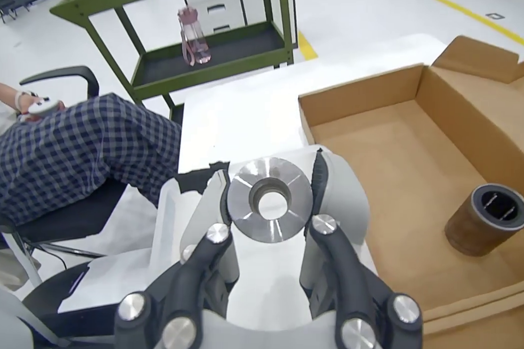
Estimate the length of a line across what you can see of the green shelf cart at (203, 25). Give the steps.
True size ≈ 65.8 cm
Endpoints: (101, 54), (288, 2)
Apparent size = √((288 - 101)² + (54 - 2)²) = 194 px
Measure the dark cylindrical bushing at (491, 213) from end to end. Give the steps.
True size ≈ 8.3 cm
Endpoints: (450, 243), (519, 194)
Apparent size = √((519 - 450)² + (243 - 194)²) = 85 px
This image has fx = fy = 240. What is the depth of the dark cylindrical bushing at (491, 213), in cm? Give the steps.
Distance from the camera = focal length × true size / apparent size = 240 × 8.3 / 85 = 23.4 cm
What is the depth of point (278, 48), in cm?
99.9
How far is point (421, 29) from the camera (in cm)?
176.5
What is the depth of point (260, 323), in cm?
26.2
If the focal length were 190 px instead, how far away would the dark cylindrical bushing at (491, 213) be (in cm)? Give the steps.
Distance from the camera = focal length × true size / apparent size = 190 × 8.3 / 85 = 18.6 cm
